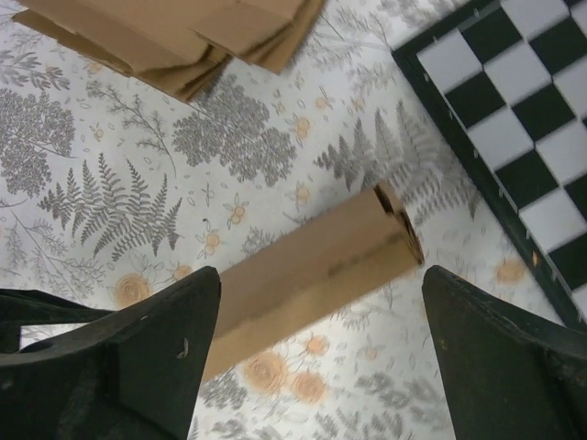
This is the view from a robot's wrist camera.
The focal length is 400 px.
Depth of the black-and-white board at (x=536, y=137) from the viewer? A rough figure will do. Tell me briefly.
282mm from the camera.
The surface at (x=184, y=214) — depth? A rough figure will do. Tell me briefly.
376mm, roughly.
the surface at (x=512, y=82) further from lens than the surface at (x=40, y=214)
No.
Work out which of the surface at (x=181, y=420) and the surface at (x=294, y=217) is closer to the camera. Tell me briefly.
It looks like the surface at (x=181, y=420) is nearer.
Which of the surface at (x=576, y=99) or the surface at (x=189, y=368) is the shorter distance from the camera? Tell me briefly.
The surface at (x=189, y=368), I think.
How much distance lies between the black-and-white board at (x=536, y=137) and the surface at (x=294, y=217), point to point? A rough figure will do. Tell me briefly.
~200mm
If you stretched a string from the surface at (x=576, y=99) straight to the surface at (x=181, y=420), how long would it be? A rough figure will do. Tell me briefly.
Looks like 323mm.
